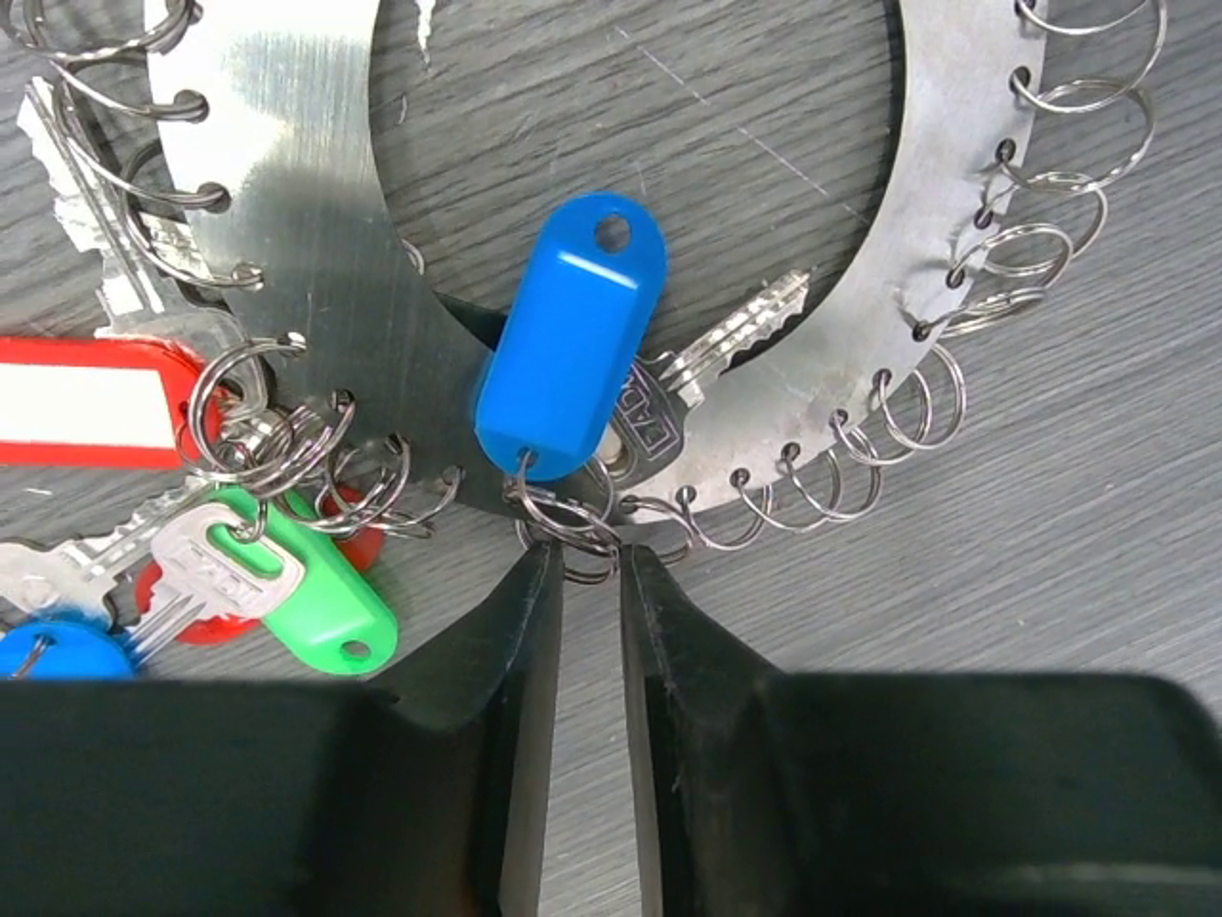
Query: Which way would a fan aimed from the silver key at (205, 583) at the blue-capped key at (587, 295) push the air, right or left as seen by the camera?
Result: right
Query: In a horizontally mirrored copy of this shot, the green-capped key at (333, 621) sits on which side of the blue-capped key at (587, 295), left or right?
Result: right
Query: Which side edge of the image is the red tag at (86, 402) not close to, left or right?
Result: right
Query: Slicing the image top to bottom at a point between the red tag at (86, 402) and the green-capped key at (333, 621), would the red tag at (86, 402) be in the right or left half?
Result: left
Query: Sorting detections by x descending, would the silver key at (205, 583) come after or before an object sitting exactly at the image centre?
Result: after
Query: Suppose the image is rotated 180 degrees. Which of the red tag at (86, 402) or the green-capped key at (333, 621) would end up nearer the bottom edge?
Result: the red tag
